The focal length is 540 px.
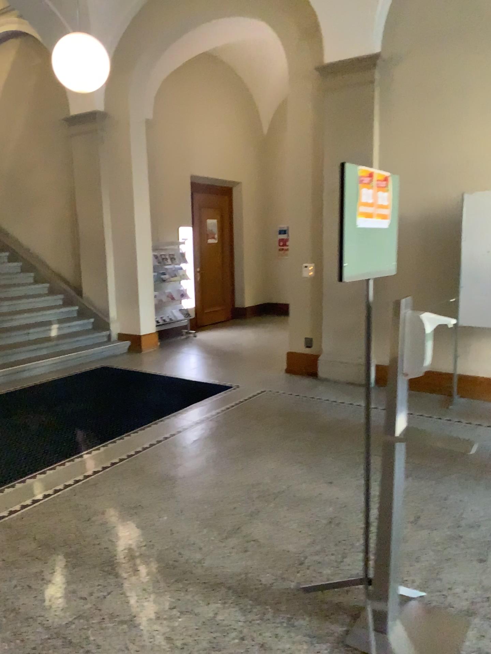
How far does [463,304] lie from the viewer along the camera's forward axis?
16.0 feet

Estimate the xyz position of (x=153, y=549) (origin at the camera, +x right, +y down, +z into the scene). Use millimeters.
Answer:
(-462, 1165, 2746)

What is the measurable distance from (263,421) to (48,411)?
6.29 feet

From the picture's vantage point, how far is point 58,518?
3.07 meters

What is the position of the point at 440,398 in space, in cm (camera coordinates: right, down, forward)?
(177, 71, 489)

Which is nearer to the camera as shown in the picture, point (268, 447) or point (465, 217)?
point (268, 447)

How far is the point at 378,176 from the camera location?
2010 mm

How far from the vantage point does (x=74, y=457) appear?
390cm

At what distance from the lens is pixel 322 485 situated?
3.42m

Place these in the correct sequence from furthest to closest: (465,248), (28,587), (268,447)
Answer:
(465,248), (268,447), (28,587)

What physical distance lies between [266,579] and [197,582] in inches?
12.5

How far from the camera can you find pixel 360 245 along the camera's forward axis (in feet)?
6.47

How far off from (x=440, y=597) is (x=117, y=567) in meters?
1.48

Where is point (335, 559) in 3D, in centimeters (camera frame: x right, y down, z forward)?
(44, 117, 264)

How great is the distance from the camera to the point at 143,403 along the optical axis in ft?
16.4

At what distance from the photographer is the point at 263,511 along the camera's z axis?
3.11 metres

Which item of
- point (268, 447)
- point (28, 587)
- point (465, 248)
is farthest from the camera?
point (465, 248)

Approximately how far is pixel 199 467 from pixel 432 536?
1.58 metres

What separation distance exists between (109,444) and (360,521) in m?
2.04

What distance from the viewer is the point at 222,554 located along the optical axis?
2.69m

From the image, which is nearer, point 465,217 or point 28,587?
point 28,587

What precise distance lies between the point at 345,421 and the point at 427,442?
2.76 ft
